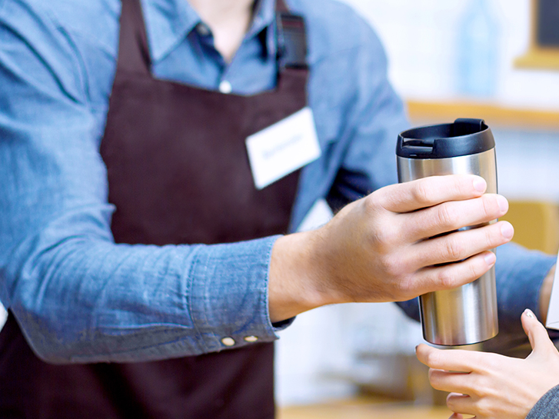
The vector from the blue bottle located at x=477, y=45 to the black lid located at x=446, y=139 has a length of 135.7 cm.
The vector from the white name tag located at x=283, y=147 to the stainless steel tumbler located at x=451, y=159 has a length of 47.9 cm.
The vector from pixel x=181, y=55 to pixel x=454, y=78 has a length of 101.3 cm.
The vector from pixel x=171, y=335 to pixel x=214, y=94 has a length of 34.6 cm.
The camera's distance to the white name tag located at x=283, y=147 comes out to 121.4 cm.
In the depth comparison of the stainless steel tumbler and the blue bottle located at x=477, y=45, the closer one is the stainless steel tumbler.
Looking through the camera, the black lid is about 76.3 cm away.
